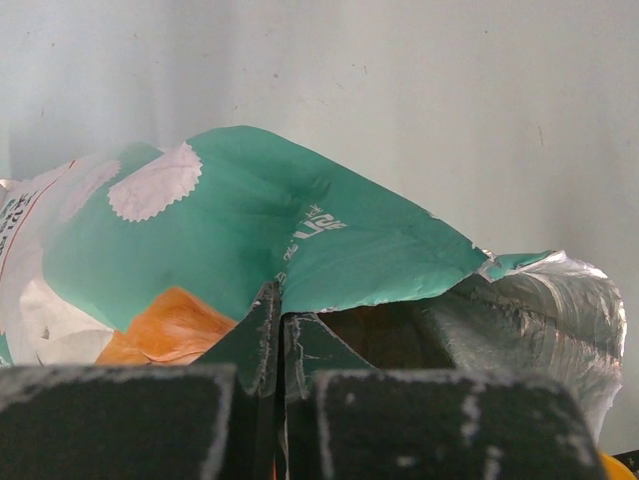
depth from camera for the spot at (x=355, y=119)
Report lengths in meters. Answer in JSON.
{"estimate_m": 0.474}
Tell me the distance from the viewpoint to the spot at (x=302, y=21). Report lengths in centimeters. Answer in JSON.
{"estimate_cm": 46.9}
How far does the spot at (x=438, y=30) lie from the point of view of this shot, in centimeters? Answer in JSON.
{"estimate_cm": 52.3}
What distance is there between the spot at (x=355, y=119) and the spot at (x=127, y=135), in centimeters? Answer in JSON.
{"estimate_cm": 23.8}
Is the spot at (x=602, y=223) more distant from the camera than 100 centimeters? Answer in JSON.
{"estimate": false}
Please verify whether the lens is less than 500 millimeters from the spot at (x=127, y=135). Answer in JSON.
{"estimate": true}
